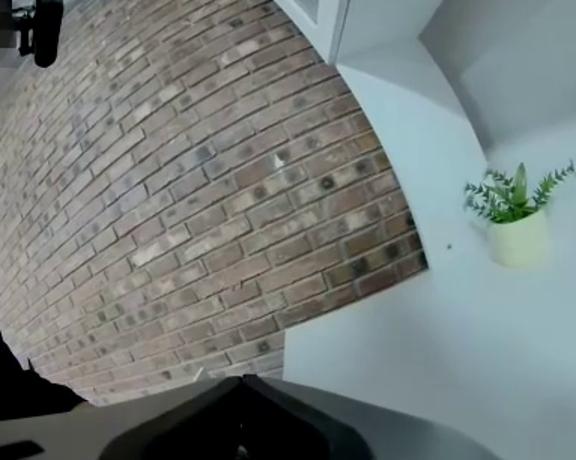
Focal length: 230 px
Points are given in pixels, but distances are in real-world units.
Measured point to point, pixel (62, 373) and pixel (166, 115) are 125 cm apart.
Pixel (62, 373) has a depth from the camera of 62 cm.
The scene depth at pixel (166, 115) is 60 cm.
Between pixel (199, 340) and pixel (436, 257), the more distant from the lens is pixel (199, 340).
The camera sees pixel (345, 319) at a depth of 45 cm.
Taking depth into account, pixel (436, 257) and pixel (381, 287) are 19 cm apart.
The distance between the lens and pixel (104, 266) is 61 cm.
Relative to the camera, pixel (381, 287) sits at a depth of 62 cm.
